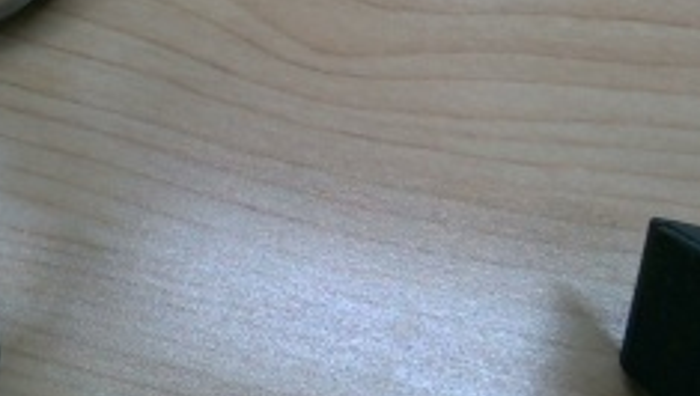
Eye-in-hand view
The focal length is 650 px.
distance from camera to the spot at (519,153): 16 cm
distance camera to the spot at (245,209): 14 cm
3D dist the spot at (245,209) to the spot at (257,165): 1 cm
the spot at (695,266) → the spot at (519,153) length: 7 cm
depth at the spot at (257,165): 15 cm
